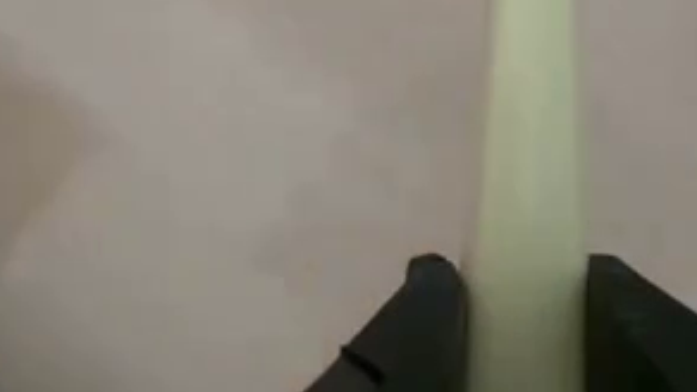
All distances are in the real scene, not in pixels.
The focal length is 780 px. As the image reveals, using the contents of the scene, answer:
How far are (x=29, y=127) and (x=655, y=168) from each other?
172mm

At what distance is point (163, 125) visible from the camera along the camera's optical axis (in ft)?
0.714

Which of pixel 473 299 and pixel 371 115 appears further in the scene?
pixel 371 115

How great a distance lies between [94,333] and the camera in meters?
0.210

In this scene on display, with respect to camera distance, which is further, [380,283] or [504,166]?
[380,283]

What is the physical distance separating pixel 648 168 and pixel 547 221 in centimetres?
12.0

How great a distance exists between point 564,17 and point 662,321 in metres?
0.048

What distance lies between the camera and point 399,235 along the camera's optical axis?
207 millimetres

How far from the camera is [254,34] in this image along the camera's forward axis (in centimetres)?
22.0

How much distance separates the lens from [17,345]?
0.691 ft

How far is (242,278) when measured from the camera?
20.9 centimetres

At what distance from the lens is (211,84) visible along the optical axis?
21.9cm

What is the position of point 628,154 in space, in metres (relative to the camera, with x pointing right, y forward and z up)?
(0.078, 0.206, 0.011)

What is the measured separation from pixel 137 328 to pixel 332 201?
6.0 cm

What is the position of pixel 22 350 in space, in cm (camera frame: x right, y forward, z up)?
(-8.2, 21.0, -3.9)

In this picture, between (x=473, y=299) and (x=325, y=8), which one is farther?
(x=325, y=8)

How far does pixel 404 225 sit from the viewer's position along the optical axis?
0.682ft

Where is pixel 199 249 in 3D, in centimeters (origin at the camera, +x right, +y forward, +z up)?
(-3.9, 21.1, -1.4)

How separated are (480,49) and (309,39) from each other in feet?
0.159

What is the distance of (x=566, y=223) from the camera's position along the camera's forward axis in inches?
3.93

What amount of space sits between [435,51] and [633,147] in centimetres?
6.1
